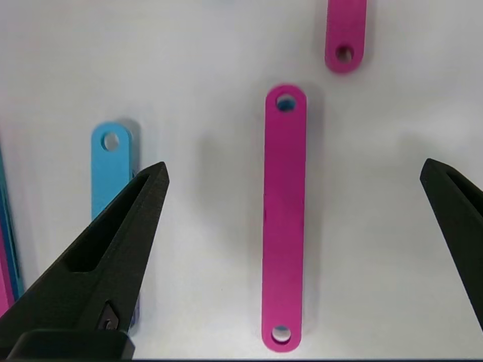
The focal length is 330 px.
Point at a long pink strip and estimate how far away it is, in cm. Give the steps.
Position in the image: (353, 16)
Endpoints: (326, 35), (364, 36)
Apparent span = sqrt((364 - 326)**2 + (36 - 35)**2) = 38 px
Physical span ~ 1.8 cm
Depth = focal length * physical span / apparent span = 330 * 1.8 / 38 = 15.6 cm
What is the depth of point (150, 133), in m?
0.173
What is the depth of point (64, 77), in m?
0.176
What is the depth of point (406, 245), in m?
0.164
